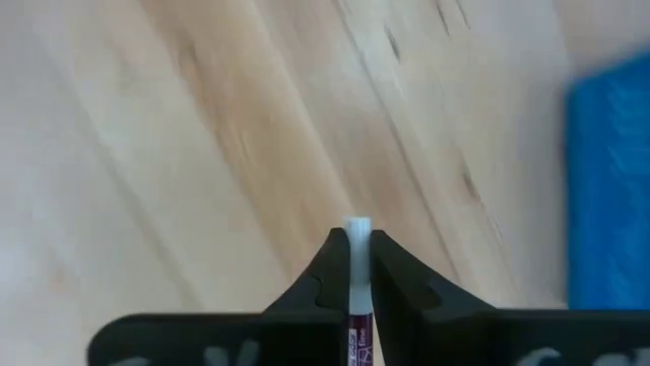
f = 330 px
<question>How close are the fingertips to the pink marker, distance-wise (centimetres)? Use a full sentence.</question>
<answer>The straight-line distance between the gripper tips and the pink marker is 1 cm.</answer>
